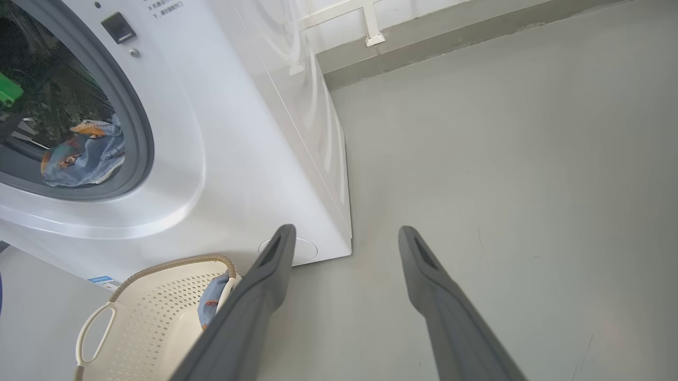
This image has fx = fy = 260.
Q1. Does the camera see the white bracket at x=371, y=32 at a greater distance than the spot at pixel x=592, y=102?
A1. yes

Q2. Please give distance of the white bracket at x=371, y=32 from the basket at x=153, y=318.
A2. 1.078 m

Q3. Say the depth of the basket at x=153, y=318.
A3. 0.508 m

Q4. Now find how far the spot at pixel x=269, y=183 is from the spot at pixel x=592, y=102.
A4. 0.709 m

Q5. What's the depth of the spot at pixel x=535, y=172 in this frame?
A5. 0.489 m

